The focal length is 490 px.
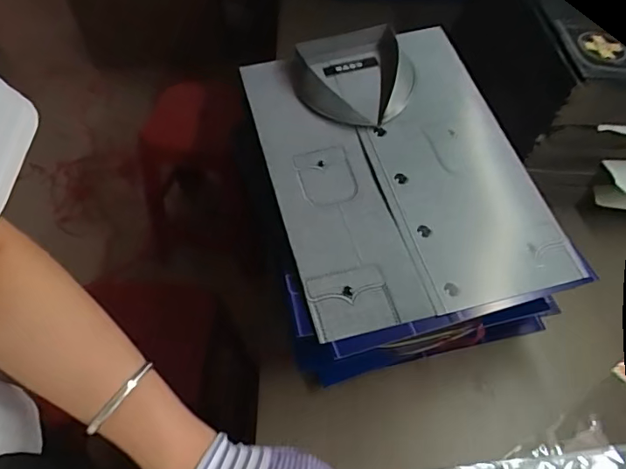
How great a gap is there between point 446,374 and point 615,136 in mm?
359

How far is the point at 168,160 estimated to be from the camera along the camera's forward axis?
138.6 centimetres

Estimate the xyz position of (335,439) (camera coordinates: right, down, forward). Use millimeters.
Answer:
(24, 221, 525)

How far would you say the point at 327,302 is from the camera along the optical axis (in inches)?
18.31

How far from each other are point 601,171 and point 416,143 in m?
0.29

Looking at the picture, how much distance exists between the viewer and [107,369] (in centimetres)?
34.7

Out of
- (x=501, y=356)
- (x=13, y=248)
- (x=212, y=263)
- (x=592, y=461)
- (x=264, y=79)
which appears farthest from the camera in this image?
(x=212, y=263)

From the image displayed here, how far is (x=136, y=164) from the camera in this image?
1.66m

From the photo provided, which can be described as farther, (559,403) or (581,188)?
(581,188)

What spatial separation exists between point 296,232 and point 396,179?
0.421 feet

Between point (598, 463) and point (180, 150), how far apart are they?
115.9cm

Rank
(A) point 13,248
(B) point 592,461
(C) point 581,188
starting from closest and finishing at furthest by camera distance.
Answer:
(A) point 13,248
(B) point 592,461
(C) point 581,188

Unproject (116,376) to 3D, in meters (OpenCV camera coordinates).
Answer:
(-0.141, 0.102, 0.350)

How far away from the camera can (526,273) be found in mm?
494

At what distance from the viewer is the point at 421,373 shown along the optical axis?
54.6 centimetres

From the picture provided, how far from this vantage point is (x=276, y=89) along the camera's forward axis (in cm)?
60.8

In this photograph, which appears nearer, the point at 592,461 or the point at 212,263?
the point at 592,461

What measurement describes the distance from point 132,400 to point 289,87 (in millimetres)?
418

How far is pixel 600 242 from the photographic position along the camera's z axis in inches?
37.18

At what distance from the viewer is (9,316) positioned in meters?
0.33

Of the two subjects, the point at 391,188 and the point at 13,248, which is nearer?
the point at 13,248

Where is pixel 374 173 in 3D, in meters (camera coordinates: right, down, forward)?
(0.070, -0.069, 0.551)

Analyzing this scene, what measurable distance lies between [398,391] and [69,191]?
5.021 ft
